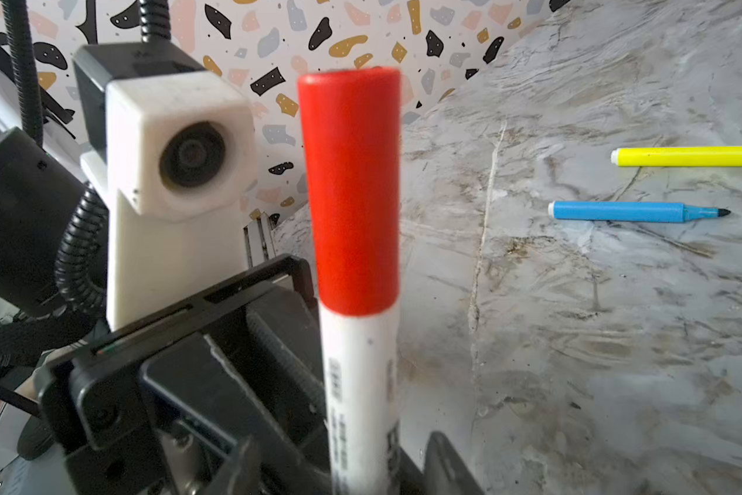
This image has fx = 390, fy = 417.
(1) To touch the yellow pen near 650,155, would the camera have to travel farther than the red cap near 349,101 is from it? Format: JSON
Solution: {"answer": "yes"}
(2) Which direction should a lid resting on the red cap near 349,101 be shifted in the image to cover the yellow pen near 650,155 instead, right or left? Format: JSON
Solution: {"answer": "right"}
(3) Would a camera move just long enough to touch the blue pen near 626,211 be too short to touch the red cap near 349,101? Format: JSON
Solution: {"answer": "no"}
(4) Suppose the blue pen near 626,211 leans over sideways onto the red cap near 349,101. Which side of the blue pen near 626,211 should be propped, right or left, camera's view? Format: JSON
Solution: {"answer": "left"}
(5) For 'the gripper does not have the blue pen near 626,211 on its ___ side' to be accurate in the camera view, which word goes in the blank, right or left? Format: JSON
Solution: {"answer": "left"}
